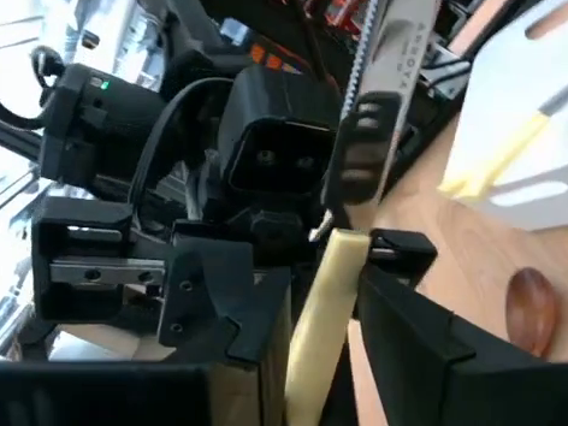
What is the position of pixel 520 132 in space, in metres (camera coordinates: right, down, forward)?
(0.199, -0.067, 0.327)

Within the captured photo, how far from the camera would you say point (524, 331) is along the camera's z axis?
0.983 ft

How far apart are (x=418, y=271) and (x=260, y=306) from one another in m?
0.142

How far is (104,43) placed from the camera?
13.409 ft

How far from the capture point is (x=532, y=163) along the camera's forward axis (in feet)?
0.950

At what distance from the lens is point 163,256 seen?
162 millimetres

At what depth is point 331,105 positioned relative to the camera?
17.1 centimetres

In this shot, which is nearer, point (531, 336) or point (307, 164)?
point (307, 164)

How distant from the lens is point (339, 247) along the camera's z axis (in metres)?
0.098

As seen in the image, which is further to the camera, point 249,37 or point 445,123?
point 445,123

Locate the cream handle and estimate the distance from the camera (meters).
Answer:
(315, 339), 0.104 meters

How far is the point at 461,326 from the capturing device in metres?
0.069

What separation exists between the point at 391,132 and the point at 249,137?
0.073m

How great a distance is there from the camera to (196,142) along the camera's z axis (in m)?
0.229

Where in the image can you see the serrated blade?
(384, 80)

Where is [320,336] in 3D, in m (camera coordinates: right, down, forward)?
(0.010, 0.033, 0.104)

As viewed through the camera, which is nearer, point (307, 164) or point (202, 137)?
point (307, 164)

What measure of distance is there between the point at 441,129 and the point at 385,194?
132mm

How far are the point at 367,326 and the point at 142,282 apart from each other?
10.2cm
